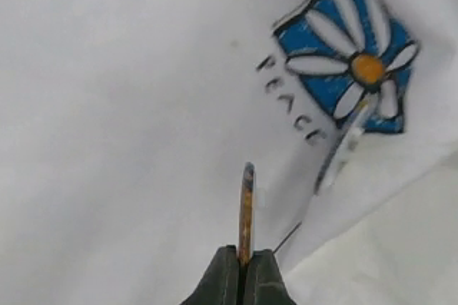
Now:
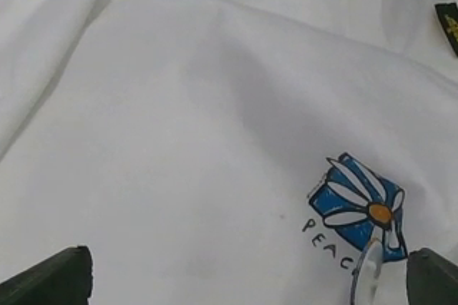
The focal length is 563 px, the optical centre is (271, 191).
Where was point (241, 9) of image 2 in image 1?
out of view
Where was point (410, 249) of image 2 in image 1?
[406, 123]
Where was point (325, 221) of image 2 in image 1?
[289, 63]
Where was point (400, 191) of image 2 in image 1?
[413, 44]
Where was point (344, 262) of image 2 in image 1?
[299, 122]
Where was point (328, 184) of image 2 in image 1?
[308, 13]
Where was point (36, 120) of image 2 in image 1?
out of view
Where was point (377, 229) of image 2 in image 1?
[354, 89]
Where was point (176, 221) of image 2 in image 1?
[88, 13]
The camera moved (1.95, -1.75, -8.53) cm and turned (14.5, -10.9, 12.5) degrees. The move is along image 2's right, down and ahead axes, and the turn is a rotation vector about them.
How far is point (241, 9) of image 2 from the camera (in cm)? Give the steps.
Same point in image 1: out of view, so can't triangulate
Estimated depth ≈ 34.9 cm
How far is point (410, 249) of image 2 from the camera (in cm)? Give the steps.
Same point in image 1: (406, 123)
Lens distortion: small
Corrected for the turn = (406, 123) rotated by (-14.5, 10.9, -12.5) degrees = (521, 224)
Parallax in x = 521 − 410 = 111 px
Pixels from centre = 521 − 271 = 250 px
Depth = (focal length × move right − pixels from centre × move ahead) ÷ parallax = (563 × 1.95 − 250 × (-8.53)) ÷ 111 = (1097.85 − (-2132.5)) ÷ 111 = 3230.35 ÷ 111 = 29.1 cm
